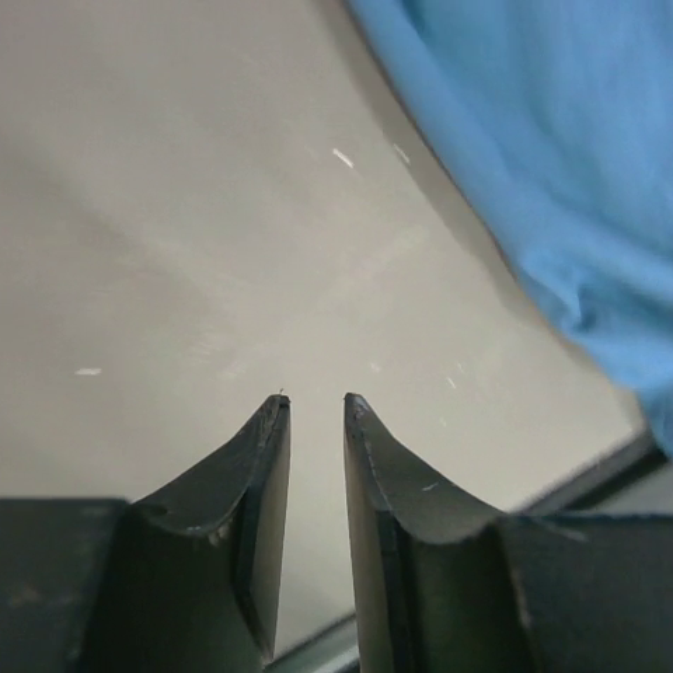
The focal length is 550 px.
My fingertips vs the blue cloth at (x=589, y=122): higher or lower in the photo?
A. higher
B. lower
B. lower
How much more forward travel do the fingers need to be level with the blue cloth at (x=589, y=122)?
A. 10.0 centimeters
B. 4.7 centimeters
A. 10.0 centimeters
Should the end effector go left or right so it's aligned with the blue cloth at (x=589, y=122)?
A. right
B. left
A. right
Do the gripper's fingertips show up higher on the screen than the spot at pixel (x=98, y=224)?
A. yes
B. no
B. no
